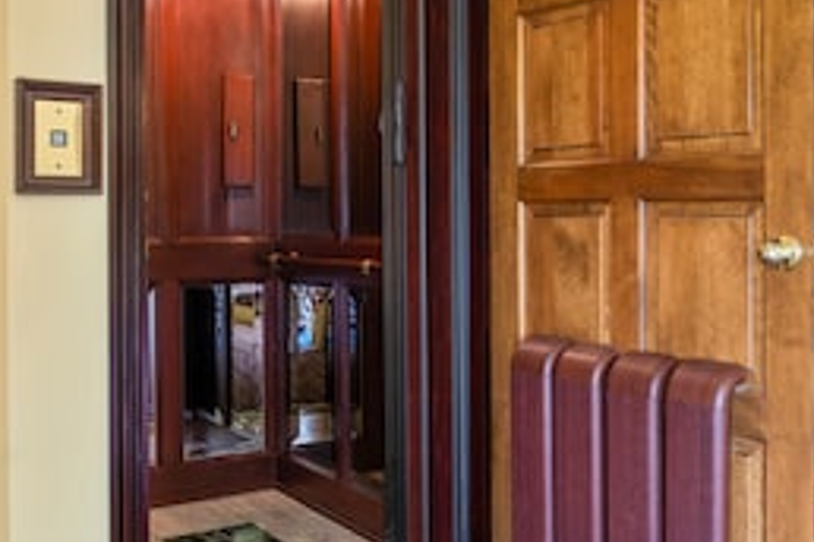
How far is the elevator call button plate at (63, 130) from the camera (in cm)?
193.1
